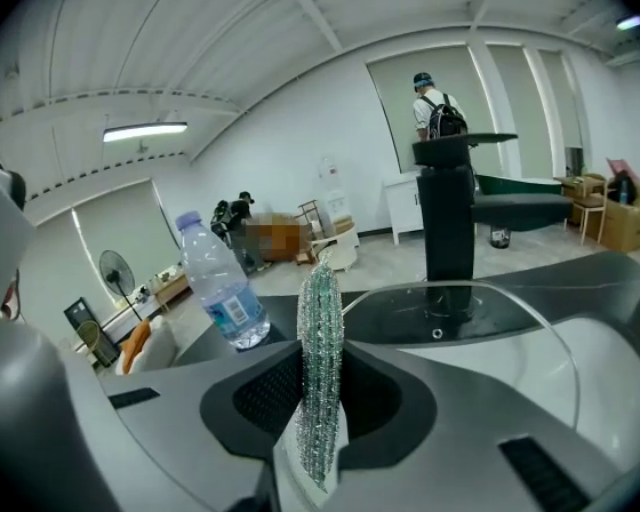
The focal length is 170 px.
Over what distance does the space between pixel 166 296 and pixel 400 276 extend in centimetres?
357.5

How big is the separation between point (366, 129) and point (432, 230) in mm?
2610

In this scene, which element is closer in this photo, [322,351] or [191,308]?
[322,351]

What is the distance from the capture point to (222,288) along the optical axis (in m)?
0.193

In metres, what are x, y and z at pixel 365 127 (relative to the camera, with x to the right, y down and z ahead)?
(0.620, -1.786, 2.010)

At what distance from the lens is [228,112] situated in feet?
6.787

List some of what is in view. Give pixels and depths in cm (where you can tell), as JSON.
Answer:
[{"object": "glass lid", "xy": [476, 308]}, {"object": "black tap", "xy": [449, 210], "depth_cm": 12.0}, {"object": "silvery-green mesh scrubber", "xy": [317, 348]}]

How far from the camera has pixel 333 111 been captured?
6.664 feet

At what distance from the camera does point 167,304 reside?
254.3cm

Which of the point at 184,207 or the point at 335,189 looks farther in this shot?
the point at 184,207

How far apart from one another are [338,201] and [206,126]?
2.911 meters

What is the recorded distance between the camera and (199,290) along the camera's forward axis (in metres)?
0.187

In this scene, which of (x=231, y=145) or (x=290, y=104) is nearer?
(x=290, y=104)

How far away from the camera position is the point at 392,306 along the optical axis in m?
0.210

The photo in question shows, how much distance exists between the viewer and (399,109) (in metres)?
1.749

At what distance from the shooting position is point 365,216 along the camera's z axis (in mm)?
2548

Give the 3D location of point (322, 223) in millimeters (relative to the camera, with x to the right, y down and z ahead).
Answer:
(46, -542, 2825)

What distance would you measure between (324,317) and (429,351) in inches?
6.04
